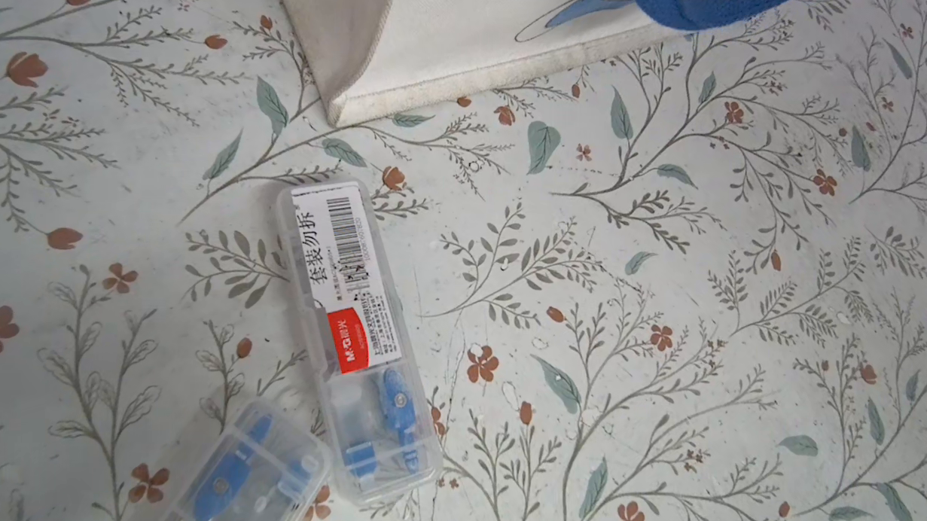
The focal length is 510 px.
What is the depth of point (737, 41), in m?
0.336
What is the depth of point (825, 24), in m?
0.369
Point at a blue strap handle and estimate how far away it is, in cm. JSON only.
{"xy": [664, 11], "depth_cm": 19.6}
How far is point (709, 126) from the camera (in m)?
0.309
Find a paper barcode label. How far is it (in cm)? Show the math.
Pixel: (333, 221)
Opposite edges: (324, 184), (367, 367)
Size in pixels = √((367 - 324)² + (367 - 184)²) = 188 px
Real size ≈ 7.5 cm
Depth = focal length · real size / size in pixels = 510 · 7.5 / 188 = 20.3 cm
